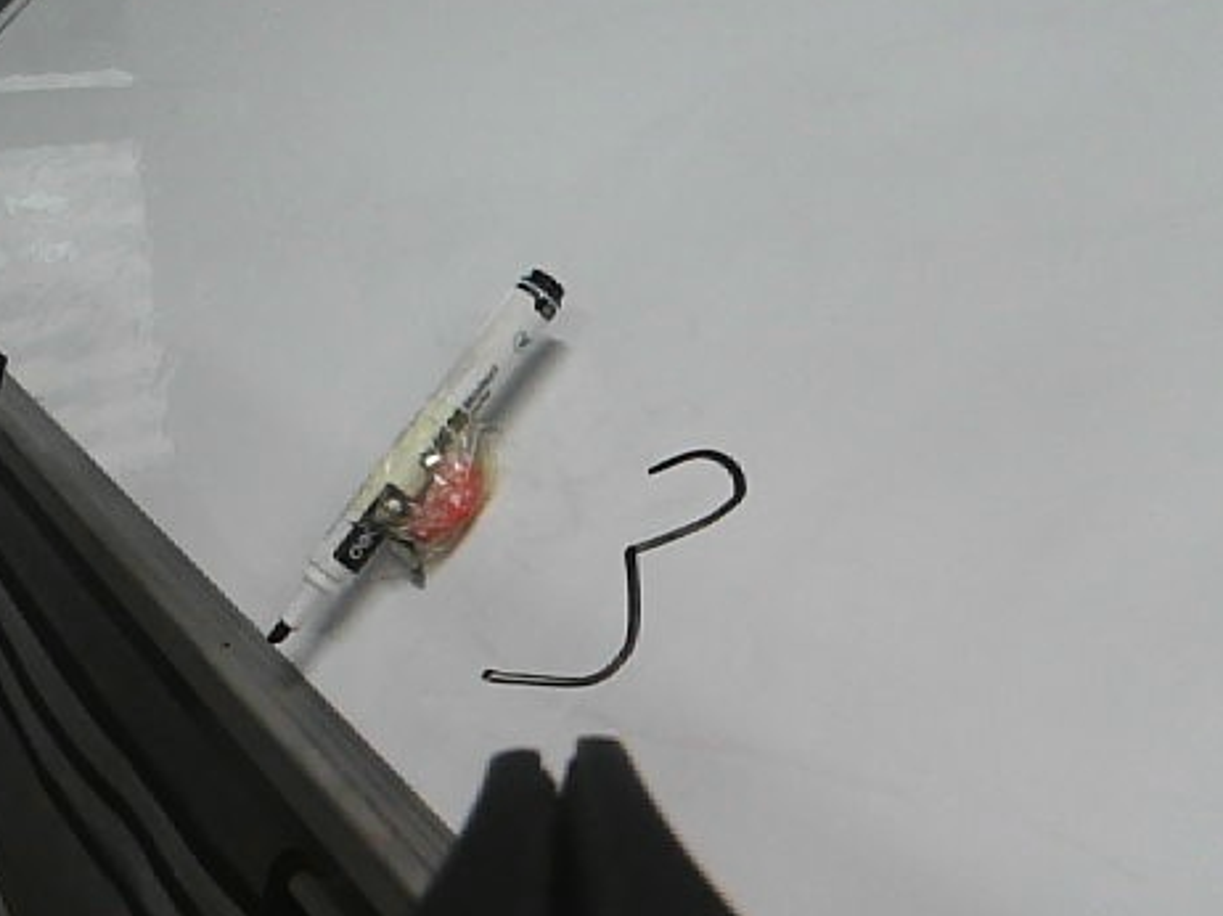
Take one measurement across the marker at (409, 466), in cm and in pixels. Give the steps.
Actual size ≈ 13.9 cm
Edges: (275, 642), (554, 278)
Size in the image = √((554 − 275)² + (642 − 278)²) = 459 px
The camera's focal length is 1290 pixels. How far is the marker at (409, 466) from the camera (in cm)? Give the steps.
Distance from the camera = focal length × actual size / size in the image = 1290 × 13.9 / 459 = 39.1 cm
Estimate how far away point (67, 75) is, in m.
0.746
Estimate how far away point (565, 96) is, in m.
0.493
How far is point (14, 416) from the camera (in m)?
0.572
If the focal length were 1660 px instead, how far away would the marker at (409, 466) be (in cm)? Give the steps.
Distance from the camera = focal length × actual size / size in the image = 1660 × 13.9 / 459 = 50.3 cm
